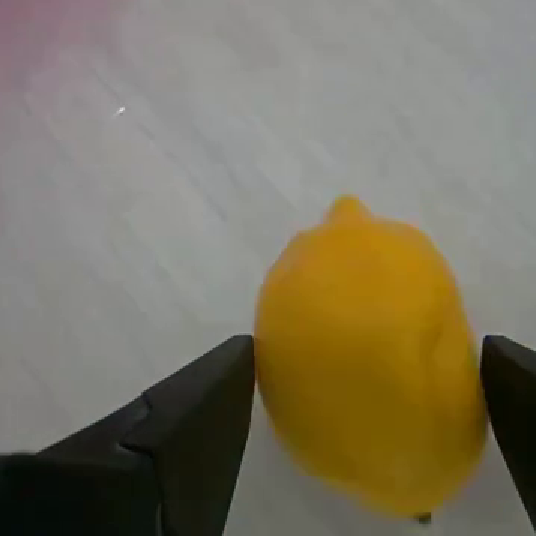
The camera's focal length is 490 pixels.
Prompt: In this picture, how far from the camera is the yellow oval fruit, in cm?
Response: 9.6 centimetres or so.

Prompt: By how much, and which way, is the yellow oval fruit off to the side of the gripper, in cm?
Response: 0.2 centimetres left, approximately.

